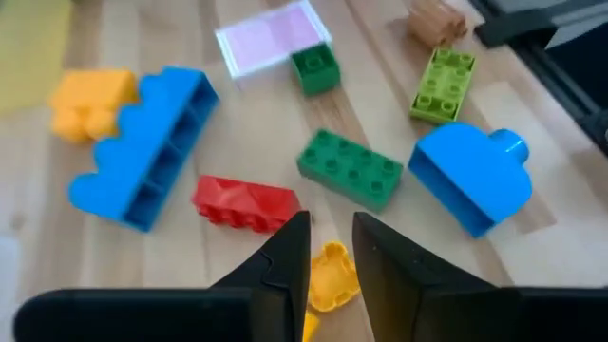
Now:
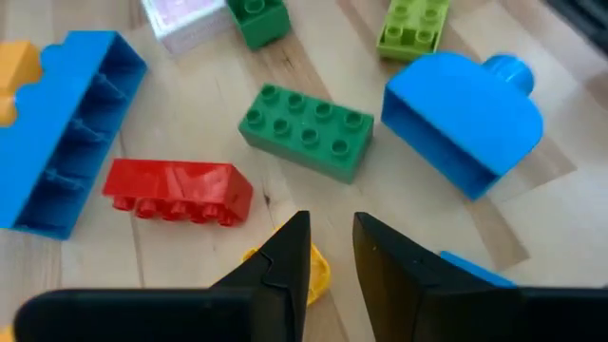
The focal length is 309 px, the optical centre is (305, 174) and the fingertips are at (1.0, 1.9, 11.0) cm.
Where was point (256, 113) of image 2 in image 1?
[312, 152]
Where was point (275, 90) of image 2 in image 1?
[328, 135]
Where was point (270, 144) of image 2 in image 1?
[321, 177]
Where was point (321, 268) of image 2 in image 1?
[353, 278]
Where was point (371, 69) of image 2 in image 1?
[403, 125]
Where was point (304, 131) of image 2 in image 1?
[349, 171]
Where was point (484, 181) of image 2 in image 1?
[485, 225]
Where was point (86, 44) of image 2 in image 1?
[178, 78]
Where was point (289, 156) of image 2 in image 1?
[336, 188]
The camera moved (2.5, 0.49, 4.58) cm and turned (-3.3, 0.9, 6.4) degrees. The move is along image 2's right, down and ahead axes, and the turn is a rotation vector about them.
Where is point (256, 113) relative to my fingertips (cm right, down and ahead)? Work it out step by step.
Same point in image 1: (312, 152)
Lens distortion: small
Corrected for the turn = (312, 152) rotated by (3.3, -0.9, -6.4) degrees = (304, 134)
Shift in x = 304 − 256 = 48 px
Pixels from centre = 304 − 305 = -1 px
Depth = (focal length × move right − pixels from centre × move ahead) ÷ shift = (309 × 2.5 − (-1) × 4.58) ÷ 48 = (772.5 − (-4.58)) ÷ 48 = 777.08 ÷ 48 = 16.2 cm
Right of the camera = (x − centre x) × depth ÷ focal length = (256 − 305) × 16.2 ÷ 309 = -2.6 cm
Down from the camera = (y − centre y) × depth ÷ focal length = (113 − 174) × 16.2 ÷ 309 = -3.2 cm
Offset = (right, down, depth) − fingertips = (-2.6, -3.2, 16.2) − (1.0, 1.9, 11.0) = (-3.6, -5.1, 5.2) cm
Between the fingers? no
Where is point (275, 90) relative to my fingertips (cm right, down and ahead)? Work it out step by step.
Same point in image 1: (328, 135)
Lens distortion: small
Corrected for the turn = (328, 135) rotated by (3.3, -0.9, -6.4) degrees = (318, 115)
Shift in x = 318 − 275 = 43 px
Pixels from centre = 318 − 305 = 13 px
Depth = (focal length × move right − pixels from centre × move ahead) ÷ shift = (309 × 2.5 − 13 × 4.58) ÷ 43 = (772.5 − 59.54) ÷ 43 = 712.96 ÷ 43 = 16.6 cm
Right of the camera = (x − centre x) × depth ÷ focal length = (275 − 305) × 16.6 ÷ 309 = -1.6 cm
Down from the camera = (y − centre y) × depth ÷ focal length = (90 − 174) × 16.6 ÷ 309 = -4.5 cm
Offset = (right, down, depth) − fingertips = (-1.6, -4.5, 16.6) − (1.0, 1.9, 11.0) = (-2.6, -6.4, 5.6) cm
Between the fingers? no
